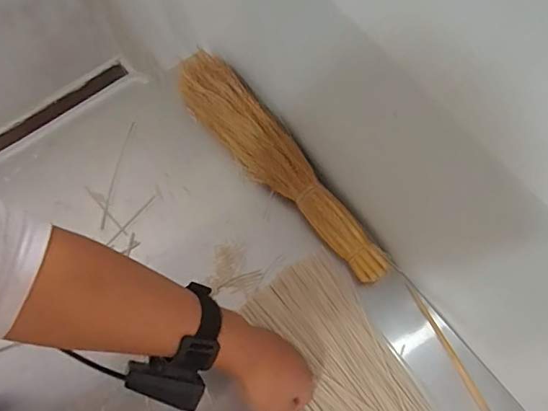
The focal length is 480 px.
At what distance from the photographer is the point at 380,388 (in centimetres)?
58.5

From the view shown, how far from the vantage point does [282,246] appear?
2.163 feet

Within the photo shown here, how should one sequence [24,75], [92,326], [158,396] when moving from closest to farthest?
[92,326] < [158,396] < [24,75]

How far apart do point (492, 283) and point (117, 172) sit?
1.780 feet

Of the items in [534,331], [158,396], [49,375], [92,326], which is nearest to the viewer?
[92,326]

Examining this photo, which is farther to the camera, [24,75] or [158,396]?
[24,75]

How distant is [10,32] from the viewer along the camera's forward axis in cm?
118.4

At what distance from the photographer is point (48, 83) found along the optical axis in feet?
4.67

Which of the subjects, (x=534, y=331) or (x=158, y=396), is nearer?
(x=158, y=396)

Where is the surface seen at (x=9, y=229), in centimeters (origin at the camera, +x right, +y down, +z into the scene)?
(-16.9, 1.5, 30.7)

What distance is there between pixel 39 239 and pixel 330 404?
16.38 inches

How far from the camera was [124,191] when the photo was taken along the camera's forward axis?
27.57 inches

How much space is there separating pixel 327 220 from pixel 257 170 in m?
0.13

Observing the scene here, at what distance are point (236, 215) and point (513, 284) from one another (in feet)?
1.21

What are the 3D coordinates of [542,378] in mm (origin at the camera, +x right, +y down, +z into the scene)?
(317, 205, 563)

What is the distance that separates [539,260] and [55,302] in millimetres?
531

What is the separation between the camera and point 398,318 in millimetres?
648

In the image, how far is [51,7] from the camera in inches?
44.45

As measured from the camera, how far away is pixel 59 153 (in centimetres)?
71.8

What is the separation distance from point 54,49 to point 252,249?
3.303 feet

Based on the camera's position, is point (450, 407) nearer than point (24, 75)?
Yes

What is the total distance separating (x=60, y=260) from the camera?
33.0 cm

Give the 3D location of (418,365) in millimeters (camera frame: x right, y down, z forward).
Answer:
(191, 211, 631)
